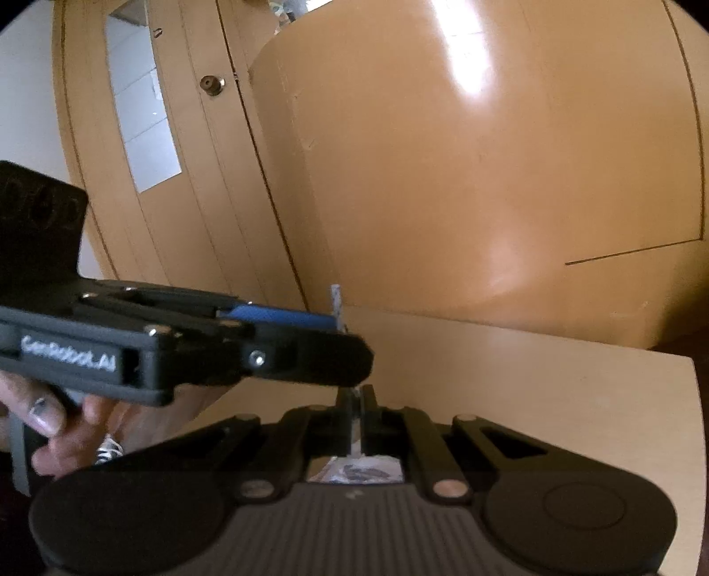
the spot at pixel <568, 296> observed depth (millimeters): 471
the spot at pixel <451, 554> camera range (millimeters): 42
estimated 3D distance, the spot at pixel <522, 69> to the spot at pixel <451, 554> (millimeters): 510
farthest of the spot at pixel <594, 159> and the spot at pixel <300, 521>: spot at pixel <594, 159>
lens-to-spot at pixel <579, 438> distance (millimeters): 260
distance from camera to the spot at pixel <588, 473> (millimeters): 55
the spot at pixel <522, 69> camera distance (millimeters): 322
